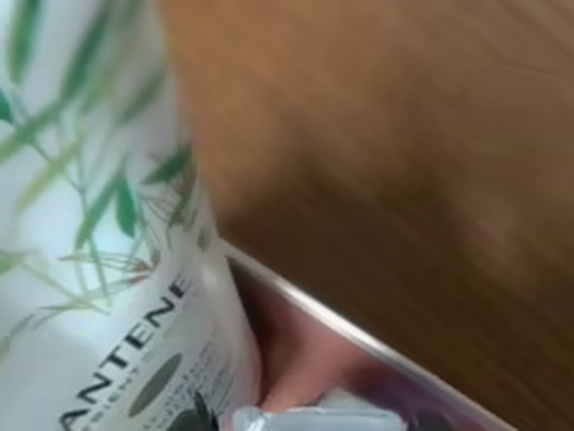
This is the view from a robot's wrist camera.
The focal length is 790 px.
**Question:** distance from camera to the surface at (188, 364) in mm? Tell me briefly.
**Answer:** The depth is 132 millimeters.

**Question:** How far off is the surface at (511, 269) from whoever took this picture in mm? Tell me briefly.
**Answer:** Estimated at 261 millimeters.

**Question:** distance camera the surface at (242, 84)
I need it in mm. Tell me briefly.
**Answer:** Depth: 283 millimeters.

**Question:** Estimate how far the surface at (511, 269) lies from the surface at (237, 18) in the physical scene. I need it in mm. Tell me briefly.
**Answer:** Somewhere around 133 millimeters.

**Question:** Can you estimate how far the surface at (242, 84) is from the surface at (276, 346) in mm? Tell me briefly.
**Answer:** 94 millimeters or so.

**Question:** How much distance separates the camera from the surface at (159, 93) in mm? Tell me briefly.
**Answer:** Approximately 84 millimeters.

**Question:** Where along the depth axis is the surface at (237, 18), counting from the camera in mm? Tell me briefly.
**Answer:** 290 millimeters from the camera.

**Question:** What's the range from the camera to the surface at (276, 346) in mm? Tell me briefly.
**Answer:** I'd estimate 258 millimeters.

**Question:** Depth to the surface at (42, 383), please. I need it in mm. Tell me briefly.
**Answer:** About 99 millimeters.

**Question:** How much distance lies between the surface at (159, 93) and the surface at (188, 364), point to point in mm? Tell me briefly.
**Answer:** They're about 61 millimeters apart.

